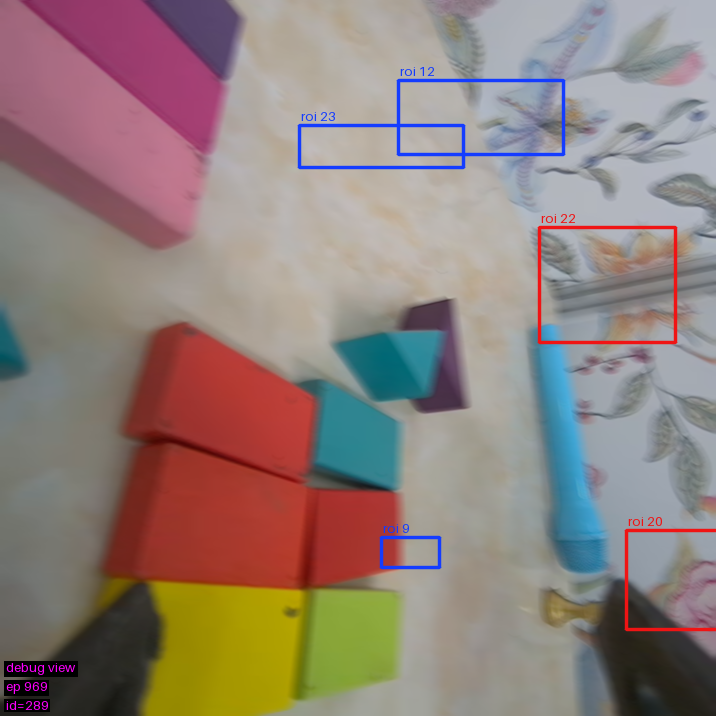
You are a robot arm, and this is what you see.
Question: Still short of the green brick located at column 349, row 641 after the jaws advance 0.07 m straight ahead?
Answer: nope

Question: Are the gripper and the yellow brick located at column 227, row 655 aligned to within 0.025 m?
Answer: nope

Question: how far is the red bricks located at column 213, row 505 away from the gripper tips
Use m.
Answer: 0.059 m

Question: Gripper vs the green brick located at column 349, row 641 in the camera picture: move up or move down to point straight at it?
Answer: down

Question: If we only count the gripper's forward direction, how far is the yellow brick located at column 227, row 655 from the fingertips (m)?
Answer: 0.017 m

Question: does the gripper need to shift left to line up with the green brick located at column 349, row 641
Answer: yep

